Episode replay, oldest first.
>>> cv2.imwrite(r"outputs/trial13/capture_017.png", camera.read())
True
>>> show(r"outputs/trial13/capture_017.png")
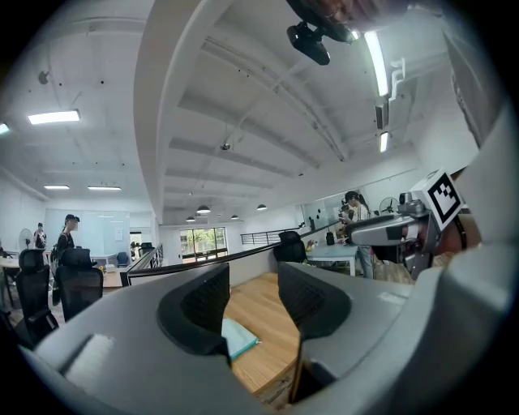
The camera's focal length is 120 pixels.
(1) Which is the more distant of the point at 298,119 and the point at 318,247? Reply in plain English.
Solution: Between the point at 298,119 and the point at 318,247, the greater distance from the camera belongs to the point at 298,119.
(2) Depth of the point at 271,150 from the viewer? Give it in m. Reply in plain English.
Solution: The camera sees the point at 271,150 at a depth of 4.12 metres.
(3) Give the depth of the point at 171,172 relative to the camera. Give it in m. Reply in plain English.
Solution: From where the picture was taken, the point at 171,172 is about 3.95 metres away.
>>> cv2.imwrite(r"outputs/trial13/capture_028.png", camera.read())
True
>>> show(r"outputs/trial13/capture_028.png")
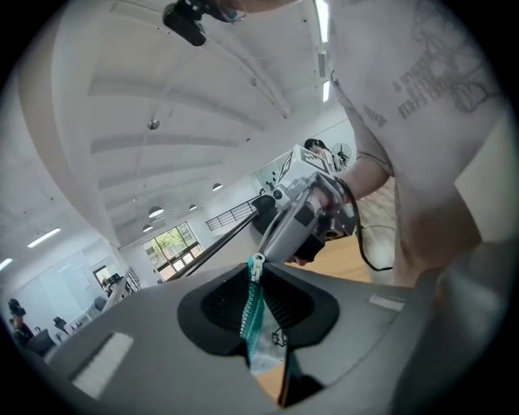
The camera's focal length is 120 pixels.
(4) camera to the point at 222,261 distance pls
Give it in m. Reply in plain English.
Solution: The point at 222,261 appears at a camera distance of 0.82 metres.
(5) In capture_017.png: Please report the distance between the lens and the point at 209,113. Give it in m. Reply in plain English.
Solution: From the look of it, the point at 209,113 is 2.05 metres from the camera.
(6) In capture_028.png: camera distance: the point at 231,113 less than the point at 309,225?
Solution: No
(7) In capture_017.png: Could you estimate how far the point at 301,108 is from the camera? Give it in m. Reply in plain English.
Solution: From where the picture was taken, the point at 301,108 is about 1.99 metres away.
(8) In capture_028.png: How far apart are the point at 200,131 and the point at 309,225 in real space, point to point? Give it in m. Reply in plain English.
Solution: The 3D distance between the point at 200,131 and the point at 309,225 comes to 4.49 metres.
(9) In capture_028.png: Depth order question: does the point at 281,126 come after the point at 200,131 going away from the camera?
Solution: Yes
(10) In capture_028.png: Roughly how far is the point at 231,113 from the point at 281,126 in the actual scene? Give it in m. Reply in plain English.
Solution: Going straight from the point at 231,113 to the point at 281,126 covers 2.61 metres.
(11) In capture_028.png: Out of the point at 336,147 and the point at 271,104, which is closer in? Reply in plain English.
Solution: Between the point at 271,104 and the point at 336,147, the nearer to the camera turns out to be the point at 271,104.
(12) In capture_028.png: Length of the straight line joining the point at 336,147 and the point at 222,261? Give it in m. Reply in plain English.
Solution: The point at 336,147 and the point at 222,261 are 5.44 metres apart.
